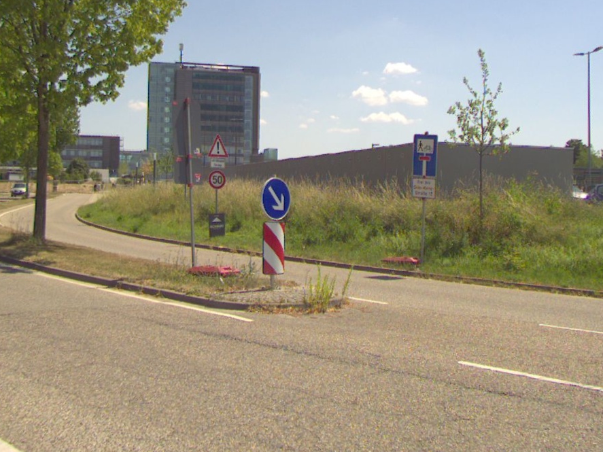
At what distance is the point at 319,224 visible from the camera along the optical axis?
19.6 m

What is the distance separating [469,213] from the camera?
671 inches

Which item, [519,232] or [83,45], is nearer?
[83,45]

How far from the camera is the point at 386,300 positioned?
10572mm

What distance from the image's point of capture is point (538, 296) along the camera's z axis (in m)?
12.1

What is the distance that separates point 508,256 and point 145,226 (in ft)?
49.7

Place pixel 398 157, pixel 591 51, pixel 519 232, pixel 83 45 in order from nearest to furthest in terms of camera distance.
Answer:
pixel 83 45 → pixel 519 232 → pixel 398 157 → pixel 591 51

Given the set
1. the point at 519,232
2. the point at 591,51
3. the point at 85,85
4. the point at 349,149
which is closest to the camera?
the point at 85,85

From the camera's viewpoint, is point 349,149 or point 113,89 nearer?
point 113,89

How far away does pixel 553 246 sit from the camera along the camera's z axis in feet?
49.6

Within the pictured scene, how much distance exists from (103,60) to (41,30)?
5.98ft

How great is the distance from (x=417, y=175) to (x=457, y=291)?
3.71 m

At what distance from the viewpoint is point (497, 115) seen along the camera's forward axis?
16942 mm

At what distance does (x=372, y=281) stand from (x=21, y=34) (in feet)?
31.3

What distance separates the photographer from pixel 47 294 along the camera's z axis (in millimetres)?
9075

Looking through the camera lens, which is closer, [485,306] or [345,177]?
[485,306]

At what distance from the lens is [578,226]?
52.3ft

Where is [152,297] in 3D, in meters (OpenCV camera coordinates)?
(-2.12, 0.97, 9.51)

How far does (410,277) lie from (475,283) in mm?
1364

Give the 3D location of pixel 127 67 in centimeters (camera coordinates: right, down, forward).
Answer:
(-353, -309, 1330)

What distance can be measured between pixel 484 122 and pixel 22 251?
36.5ft

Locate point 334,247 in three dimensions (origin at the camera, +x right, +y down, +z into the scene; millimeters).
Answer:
(832, 505, 17728)

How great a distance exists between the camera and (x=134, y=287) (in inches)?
403
